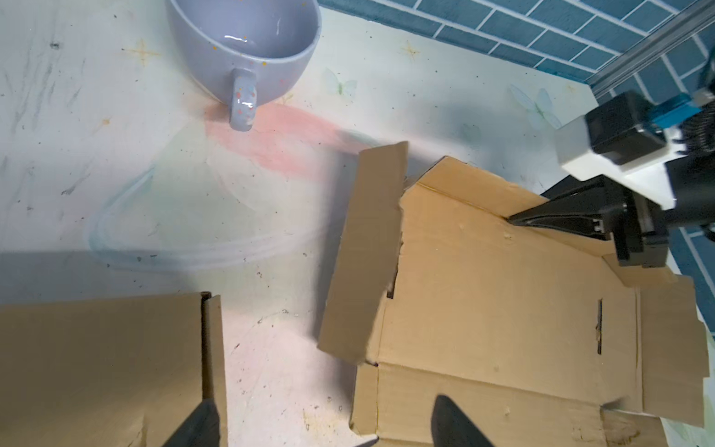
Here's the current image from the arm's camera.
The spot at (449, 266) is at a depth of 12.0 in.
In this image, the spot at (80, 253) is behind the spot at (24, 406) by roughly 2.7 in.
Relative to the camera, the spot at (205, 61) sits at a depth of 8.4 in.
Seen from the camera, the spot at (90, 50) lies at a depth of 9.3 in.
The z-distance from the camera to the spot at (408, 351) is 10.5 in.
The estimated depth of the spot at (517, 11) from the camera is 20.6 in.
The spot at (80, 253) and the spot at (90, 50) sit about 6.5 in from each other.
